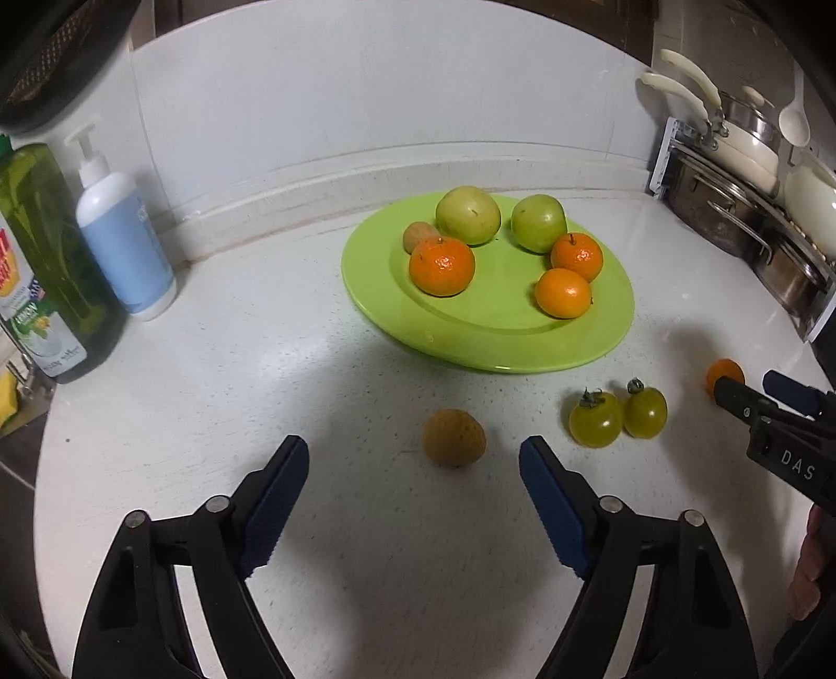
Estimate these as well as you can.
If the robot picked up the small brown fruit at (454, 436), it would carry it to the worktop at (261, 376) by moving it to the left in the frame.
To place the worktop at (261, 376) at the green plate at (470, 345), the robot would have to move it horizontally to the right in the image.
